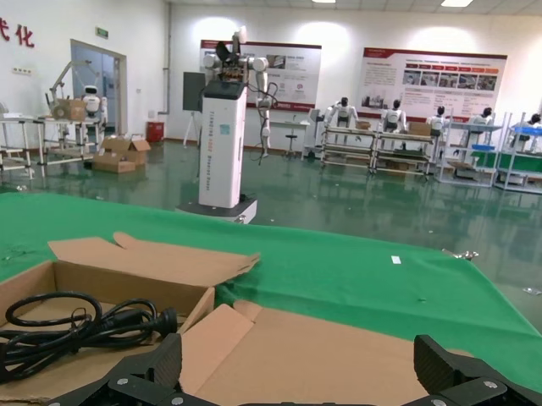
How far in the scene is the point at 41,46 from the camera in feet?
15.438

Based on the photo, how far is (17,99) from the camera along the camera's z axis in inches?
178.56

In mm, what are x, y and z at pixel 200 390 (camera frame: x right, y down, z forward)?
(-69, 178, 315)

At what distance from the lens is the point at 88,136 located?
16.690 ft

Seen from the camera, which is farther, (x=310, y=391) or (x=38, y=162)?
(x=38, y=162)

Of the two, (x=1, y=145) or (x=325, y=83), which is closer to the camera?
(x=1, y=145)

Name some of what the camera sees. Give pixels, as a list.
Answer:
- single cord [80, 326]

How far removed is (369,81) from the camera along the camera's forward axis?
605.6 cm

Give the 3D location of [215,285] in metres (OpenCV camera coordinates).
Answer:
(-0.081, 0.113, 0.467)

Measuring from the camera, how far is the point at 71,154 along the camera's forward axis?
4.941m

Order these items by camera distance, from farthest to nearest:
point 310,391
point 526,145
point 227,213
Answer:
point 526,145
point 227,213
point 310,391

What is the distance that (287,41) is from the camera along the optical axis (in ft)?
20.097

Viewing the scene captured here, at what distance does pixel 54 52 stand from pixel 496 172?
712.6 centimetres

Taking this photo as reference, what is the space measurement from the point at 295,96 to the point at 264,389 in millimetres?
6424

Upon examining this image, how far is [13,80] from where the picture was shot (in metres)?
4.450

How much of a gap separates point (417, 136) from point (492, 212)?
5.995ft

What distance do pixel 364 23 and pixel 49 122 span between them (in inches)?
208.34

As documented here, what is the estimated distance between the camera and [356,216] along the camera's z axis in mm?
3552
